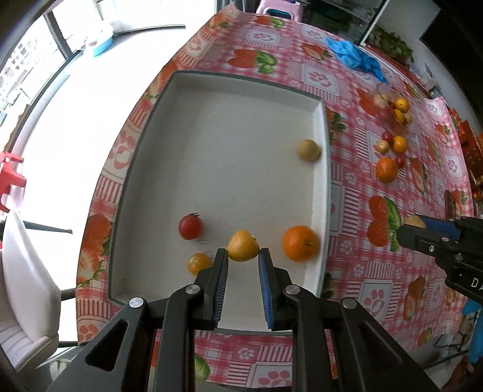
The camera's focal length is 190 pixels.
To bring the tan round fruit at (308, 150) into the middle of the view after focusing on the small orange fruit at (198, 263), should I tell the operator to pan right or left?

Right

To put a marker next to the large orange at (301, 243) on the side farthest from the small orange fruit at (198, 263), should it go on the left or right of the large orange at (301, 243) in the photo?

Right

